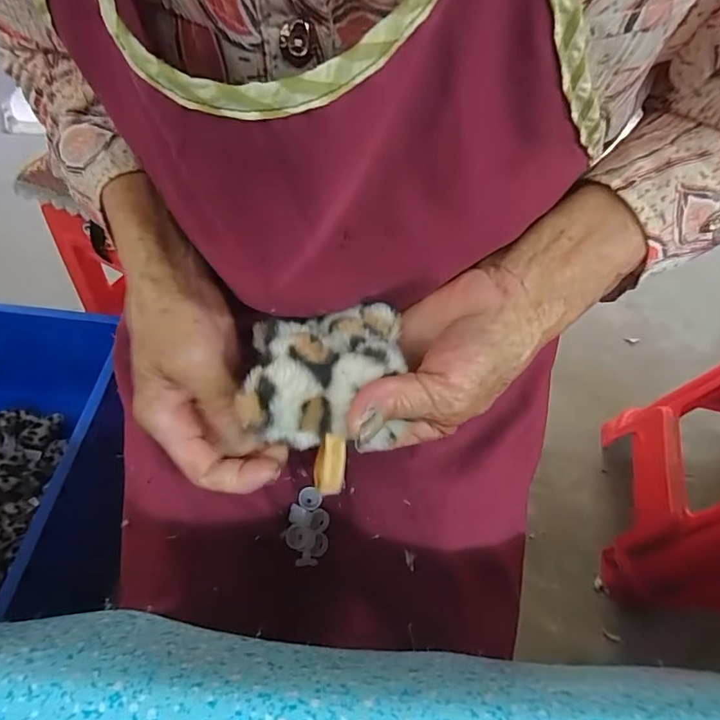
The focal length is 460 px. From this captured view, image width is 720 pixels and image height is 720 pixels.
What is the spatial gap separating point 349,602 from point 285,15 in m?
0.279

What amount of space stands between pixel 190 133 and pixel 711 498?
4.046 feet

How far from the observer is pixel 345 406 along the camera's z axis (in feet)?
0.713

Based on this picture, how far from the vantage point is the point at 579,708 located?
122 millimetres

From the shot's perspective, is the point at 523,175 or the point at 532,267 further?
the point at 532,267

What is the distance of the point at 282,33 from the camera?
161 millimetres

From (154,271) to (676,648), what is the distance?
96.3cm

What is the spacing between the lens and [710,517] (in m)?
0.702

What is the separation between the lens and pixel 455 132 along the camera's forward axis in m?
0.179

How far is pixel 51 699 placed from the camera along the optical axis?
11.1 centimetres

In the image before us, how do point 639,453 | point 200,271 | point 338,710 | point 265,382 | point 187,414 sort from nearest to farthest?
point 338,710
point 265,382
point 187,414
point 200,271
point 639,453

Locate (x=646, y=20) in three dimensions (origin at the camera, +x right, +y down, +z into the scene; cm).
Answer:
(9.7, -11.4, 17.1)

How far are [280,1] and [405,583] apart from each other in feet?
0.847

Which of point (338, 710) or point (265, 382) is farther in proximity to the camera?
point (265, 382)

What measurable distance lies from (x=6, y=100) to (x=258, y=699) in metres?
2.067

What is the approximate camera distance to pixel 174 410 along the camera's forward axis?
0.230 metres

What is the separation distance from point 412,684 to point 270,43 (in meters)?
0.208

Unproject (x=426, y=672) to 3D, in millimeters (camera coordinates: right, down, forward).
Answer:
(19, 92, 131)

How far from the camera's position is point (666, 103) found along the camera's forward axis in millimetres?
263

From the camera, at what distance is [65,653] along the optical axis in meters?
0.123

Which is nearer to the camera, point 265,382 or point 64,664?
point 64,664

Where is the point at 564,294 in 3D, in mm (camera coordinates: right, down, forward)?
(100, -31, 237)

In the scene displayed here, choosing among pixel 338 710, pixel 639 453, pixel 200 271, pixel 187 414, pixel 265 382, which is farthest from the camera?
pixel 639 453
